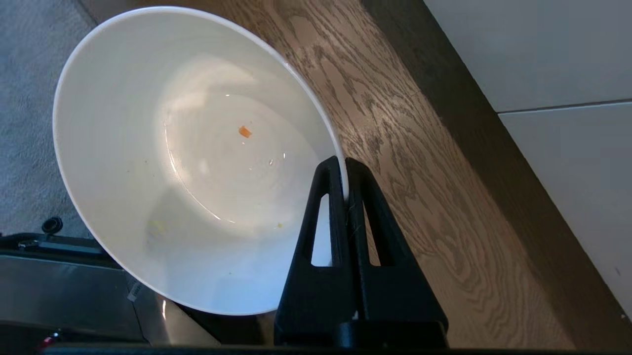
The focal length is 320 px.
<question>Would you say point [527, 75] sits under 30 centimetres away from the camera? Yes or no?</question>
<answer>No</answer>
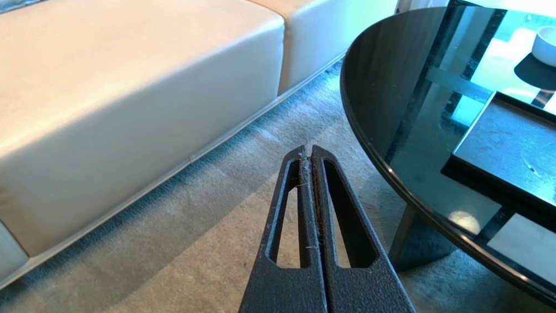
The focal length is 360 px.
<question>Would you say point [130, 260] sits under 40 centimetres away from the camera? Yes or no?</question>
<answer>No</answer>
